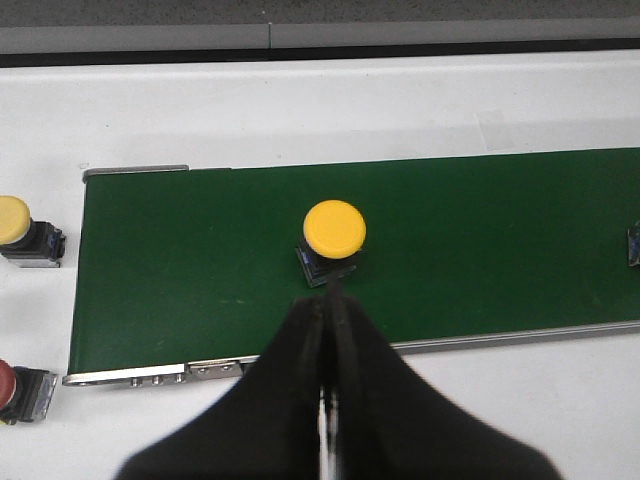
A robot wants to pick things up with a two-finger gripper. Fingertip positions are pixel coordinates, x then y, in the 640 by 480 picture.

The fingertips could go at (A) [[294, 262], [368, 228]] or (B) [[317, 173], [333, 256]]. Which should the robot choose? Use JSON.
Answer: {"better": "A", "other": "finger_hits_object"}

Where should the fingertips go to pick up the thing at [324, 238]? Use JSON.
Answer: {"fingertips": [[287, 230], [373, 255]]}

